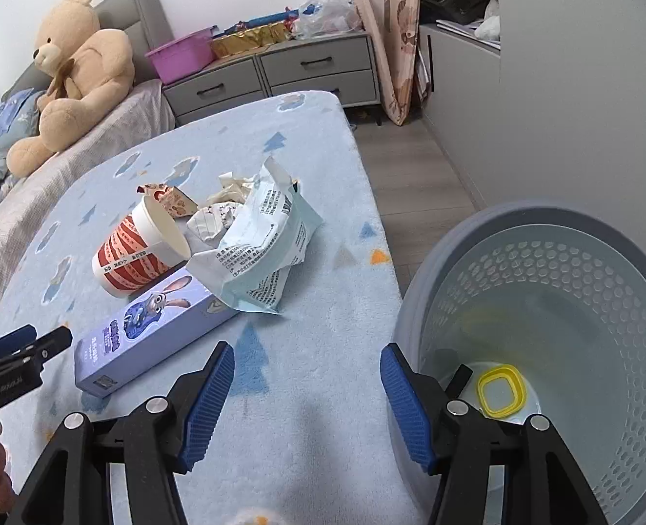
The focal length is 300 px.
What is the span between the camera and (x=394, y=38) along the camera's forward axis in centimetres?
103.4

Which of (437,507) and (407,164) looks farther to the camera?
(407,164)

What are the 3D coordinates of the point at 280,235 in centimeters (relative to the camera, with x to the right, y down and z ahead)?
(-2.8, -1.7, 19.2)

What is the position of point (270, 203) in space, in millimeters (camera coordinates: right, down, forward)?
(-36, -41, 200)

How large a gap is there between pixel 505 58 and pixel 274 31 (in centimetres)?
105.5

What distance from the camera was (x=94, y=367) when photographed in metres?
0.164

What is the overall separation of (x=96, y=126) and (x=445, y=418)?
3.945ft

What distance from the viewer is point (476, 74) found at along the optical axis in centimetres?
61.4

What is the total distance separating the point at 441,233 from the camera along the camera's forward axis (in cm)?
81.0

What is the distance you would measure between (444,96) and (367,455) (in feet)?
3.678

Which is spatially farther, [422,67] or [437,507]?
[422,67]

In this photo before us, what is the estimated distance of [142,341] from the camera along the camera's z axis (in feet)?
0.572

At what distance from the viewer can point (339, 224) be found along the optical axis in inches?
10.00

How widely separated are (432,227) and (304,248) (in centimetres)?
70.2

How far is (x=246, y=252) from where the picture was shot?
178 mm

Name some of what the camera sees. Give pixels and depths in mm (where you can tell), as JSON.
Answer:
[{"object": "purple bin", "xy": [182, 59], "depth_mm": 951}, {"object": "teddy bear", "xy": [78, 67]}, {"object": "grey drawers", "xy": [308, 72], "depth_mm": 1071}]

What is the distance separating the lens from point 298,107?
453mm

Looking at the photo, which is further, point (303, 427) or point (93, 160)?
point (93, 160)
